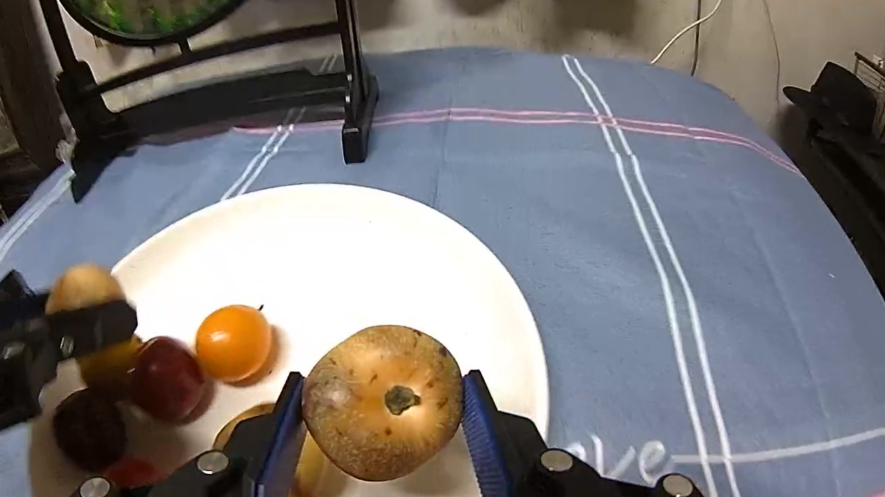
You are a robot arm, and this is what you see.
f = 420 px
Suppose someone rolled the small yellow-brown fruit located at (383, 395) directly at the orange located at (234, 340). Would it head toward the left or right of the photo?
(a) right
(b) left
Answer: b
If the small yellow-brown fruit located at (383, 395) were spun around to face directly away from the orange located at (234, 340), which side of the picture would it be facing, right or left?
(a) left
(b) right
Answer: b
To get the orange located at (234, 340) sharp after focusing on the small yellow-brown fruit located at (383, 395), would the focus have to move closer in?
(a) yes
(b) no
Answer: b
